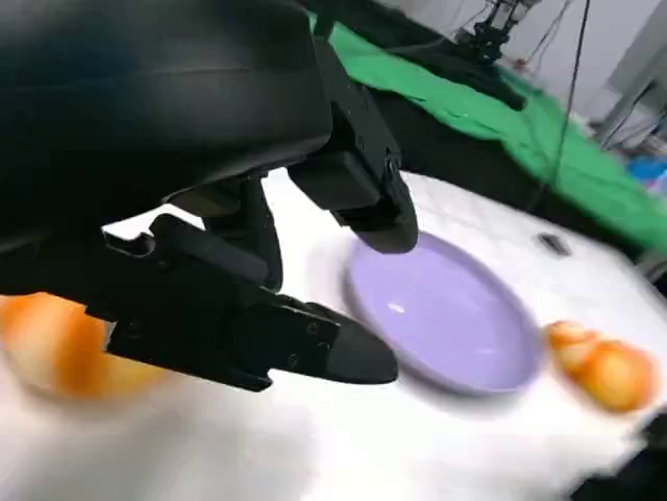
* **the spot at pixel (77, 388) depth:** 19.6 cm
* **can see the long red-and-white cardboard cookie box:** No
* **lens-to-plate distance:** 38.5 cm
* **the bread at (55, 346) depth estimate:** 19.1 cm
